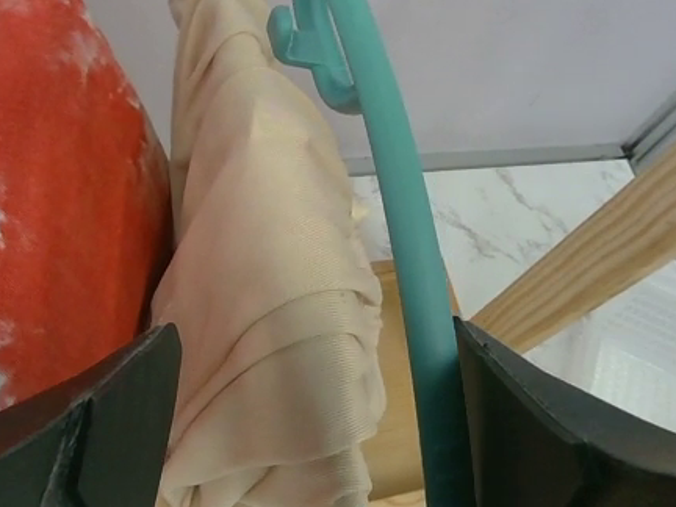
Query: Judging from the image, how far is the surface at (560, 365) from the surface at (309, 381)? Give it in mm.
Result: 550 mm.
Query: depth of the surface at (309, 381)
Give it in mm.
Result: 190 mm.
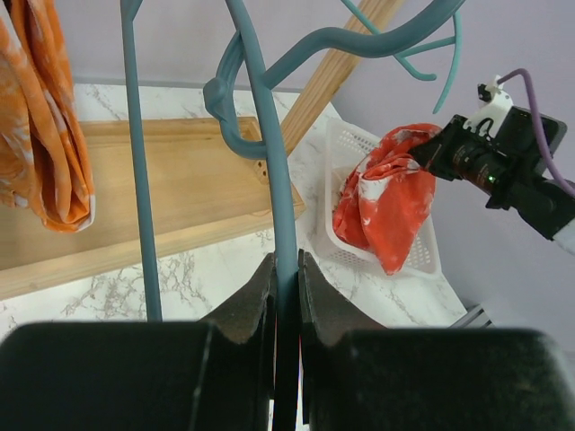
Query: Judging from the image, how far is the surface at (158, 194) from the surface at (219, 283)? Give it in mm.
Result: 184 mm.
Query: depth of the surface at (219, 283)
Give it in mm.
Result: 569 mm.
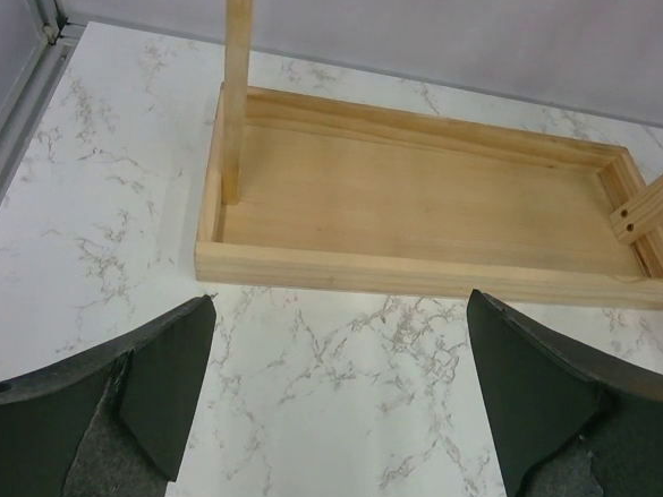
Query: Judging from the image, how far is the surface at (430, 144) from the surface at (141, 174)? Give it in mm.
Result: 361 mm.
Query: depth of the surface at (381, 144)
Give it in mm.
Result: 587 mm.
